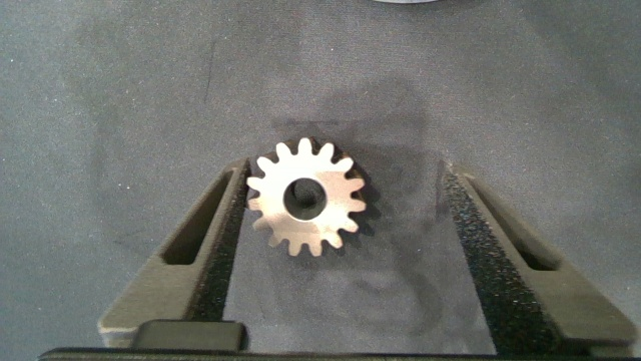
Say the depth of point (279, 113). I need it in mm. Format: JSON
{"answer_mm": 132}
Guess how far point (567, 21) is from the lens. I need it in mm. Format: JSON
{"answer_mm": 124}
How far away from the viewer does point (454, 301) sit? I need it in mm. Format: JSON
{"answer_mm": 145}
